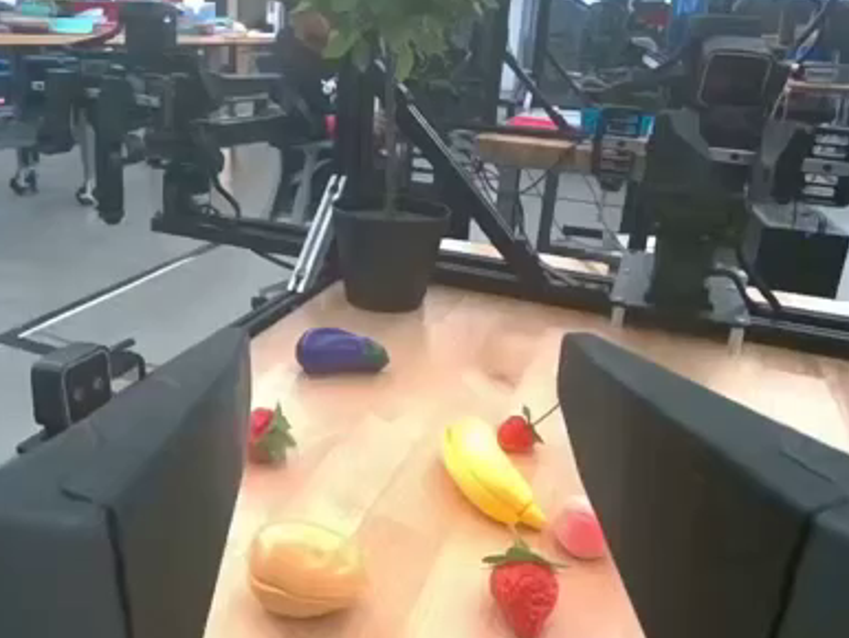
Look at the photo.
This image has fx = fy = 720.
<question>Can you estimate how wide the banana at (487, 478) actually is?</question>
<answer>Something like 32mm.</answer>
<question>How long is the banana at (487, 478) physically?</question>
<answer>It measures roughly 73mm.</answer>
<question>Estimate the camera's range to the banana at (487, 478).</question>
<answer>I'd estimate 411mm.</answer>
